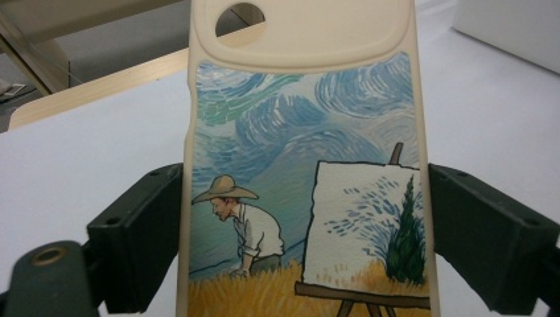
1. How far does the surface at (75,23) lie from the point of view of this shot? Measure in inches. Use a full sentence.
Measured from the camera, the surface at (75,23) is 52 inches away.
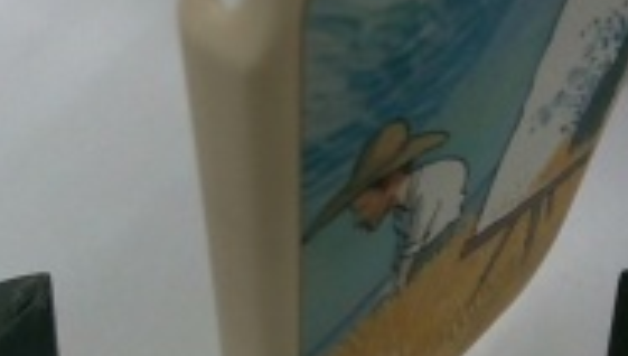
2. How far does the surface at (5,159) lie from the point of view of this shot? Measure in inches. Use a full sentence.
Measured from the camera, the surface at (5,159) is 9 inches away.
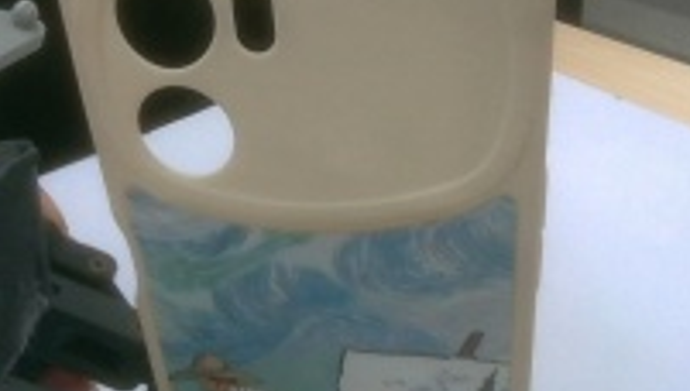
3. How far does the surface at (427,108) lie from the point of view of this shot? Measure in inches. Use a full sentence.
Measured from the camera, the surface at (427,108) is 5 inches away.
